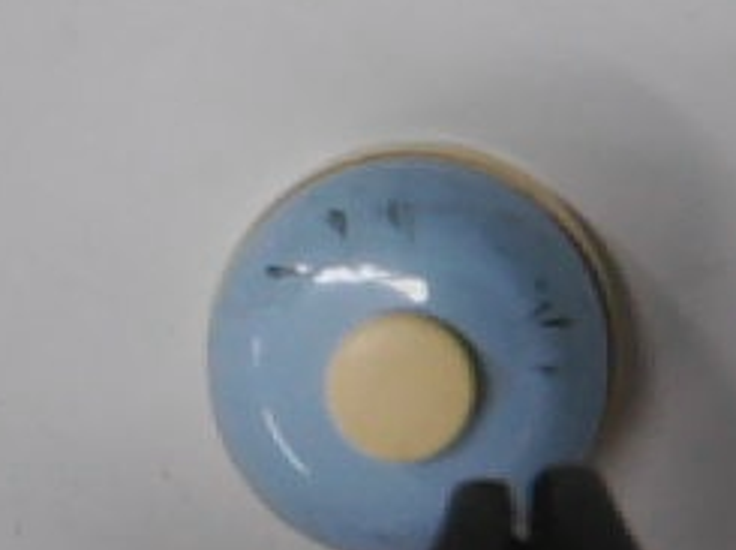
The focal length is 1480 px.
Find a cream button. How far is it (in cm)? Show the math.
Position in the image: (404, 389)
Endpoints: (325, 387), (479, 387)
Size in pixels = 479 - 325 = 154 px
Real size ~ 2.0 cm
Depth = focal length * real size / size in pixels = 1480 * 2.0 / 154 = 19.2 cm
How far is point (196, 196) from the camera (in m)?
0.236
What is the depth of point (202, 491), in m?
0.238
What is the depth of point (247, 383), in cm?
20.4
